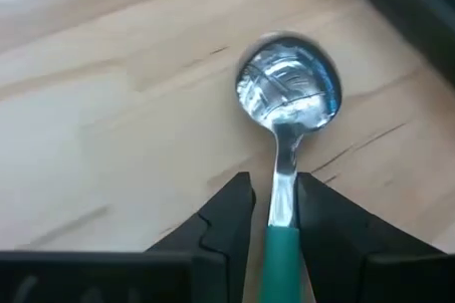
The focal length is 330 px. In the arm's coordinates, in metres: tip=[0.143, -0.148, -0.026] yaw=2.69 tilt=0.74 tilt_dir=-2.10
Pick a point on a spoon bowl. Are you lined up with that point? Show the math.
Spoon bowl: at (288, 82)
Spot straight below the gripper: (271, 184)
Error right in the image ≈ 0.004 m
Error up in the image ≈ 0.031 m
Image right, in the arm's axes = (cos(yaw), sin(yaw)) = (cos(2.69), sin(2.69)) = (-0.900, 0.436)
Image up, in the arm's axes = (-sin(yaw), cos(yaw)) = (-0.436, -0.900)
Move = error right * image right + error up * image up = 0.004 * (-0.900, 0.436) + 0.031 * (-0.436, -0.900) = (-0.017, -0.026) m
New position = tip + move = (0.143, -0.148) + (-0.017, -0.026) = (0.126, -0.174) m
Length of the move = sqrt((-0.017)^2 + (-0.026)^2) = 0.031 m
Lined up (within 0.02 m)? 0.031 >= 0.02, so no
